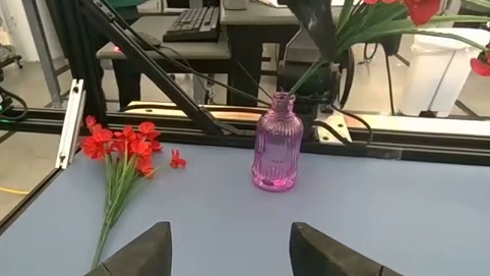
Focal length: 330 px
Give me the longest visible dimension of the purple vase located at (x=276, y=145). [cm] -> 13.6
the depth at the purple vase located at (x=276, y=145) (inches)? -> 16.9
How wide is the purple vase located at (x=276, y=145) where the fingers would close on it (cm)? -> 6.0
